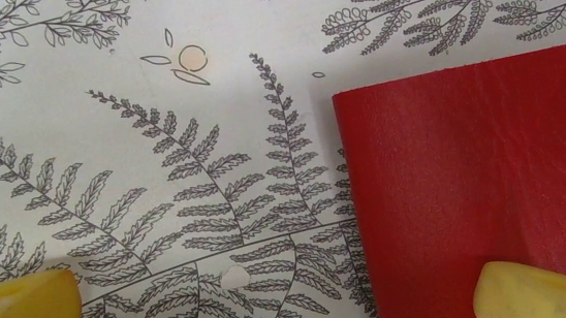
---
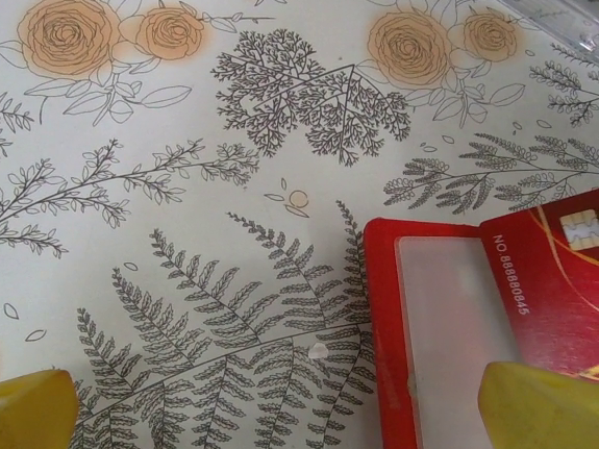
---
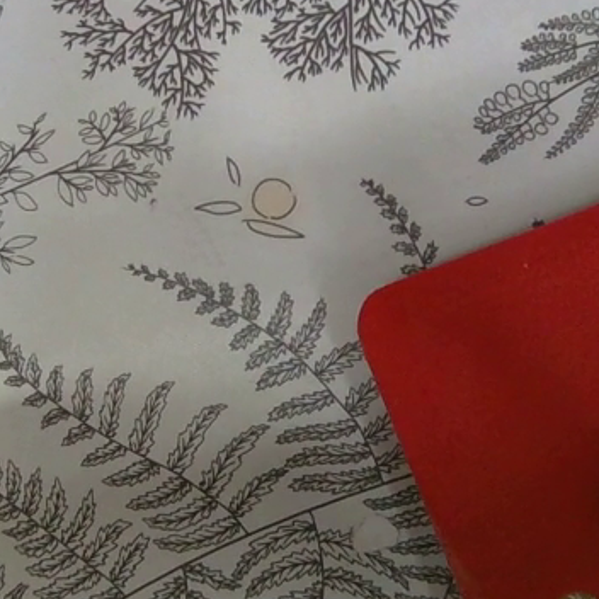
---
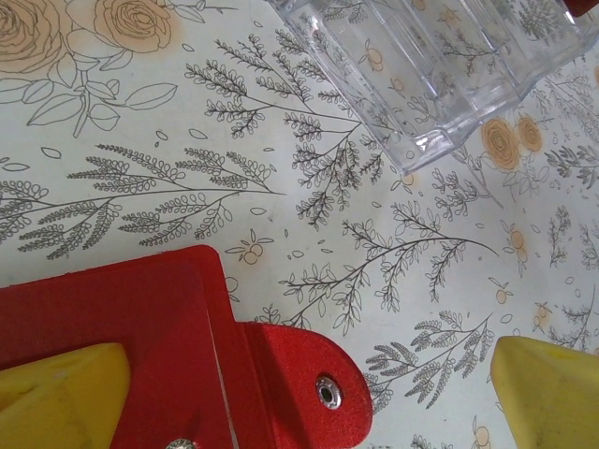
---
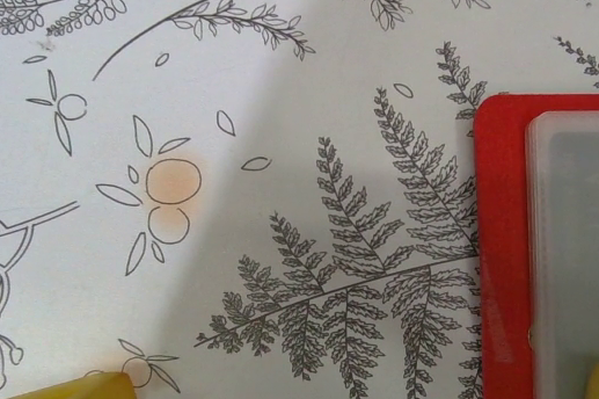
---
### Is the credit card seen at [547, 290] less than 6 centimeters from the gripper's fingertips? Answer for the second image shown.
Nope.

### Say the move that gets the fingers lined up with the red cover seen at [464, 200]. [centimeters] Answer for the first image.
Right 4.3 centimeters / up 1.8 centimeters.

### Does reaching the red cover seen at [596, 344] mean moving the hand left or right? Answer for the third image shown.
Right.

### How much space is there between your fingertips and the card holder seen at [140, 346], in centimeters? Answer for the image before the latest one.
4.6 centimeters.

